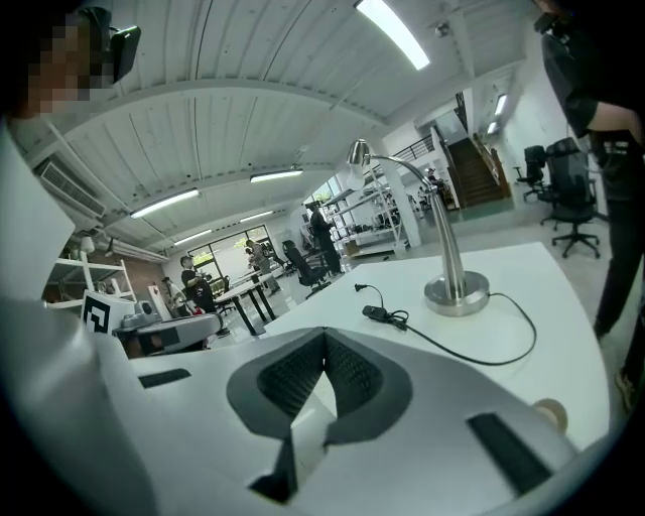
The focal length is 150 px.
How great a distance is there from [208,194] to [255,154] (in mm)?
1423

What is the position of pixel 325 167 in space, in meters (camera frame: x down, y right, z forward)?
(-2.314, 0.024, 3.777)

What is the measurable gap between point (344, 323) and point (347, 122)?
10.721 ft

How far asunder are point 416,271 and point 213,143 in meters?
2.766

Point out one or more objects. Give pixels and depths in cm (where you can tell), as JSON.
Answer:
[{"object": "small tape roll", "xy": [549, 411]}, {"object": "switch", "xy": [381, 315], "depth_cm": 31.4}]

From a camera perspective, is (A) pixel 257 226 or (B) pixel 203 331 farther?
(A) pixel 257 226

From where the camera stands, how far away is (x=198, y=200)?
2.725m

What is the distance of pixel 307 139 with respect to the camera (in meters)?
2.490

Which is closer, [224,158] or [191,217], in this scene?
[224,158]

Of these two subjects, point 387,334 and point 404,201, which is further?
point 404,201

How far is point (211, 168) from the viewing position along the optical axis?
2090 mm

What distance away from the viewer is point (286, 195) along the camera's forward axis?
4631mm

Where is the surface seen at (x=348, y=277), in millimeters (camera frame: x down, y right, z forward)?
(114, 116, 723)

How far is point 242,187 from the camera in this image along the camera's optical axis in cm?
319.4

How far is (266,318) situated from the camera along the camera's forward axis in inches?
100.34

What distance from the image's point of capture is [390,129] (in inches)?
99.21

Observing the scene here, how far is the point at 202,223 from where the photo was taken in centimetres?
356.3

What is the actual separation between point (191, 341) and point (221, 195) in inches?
155.10
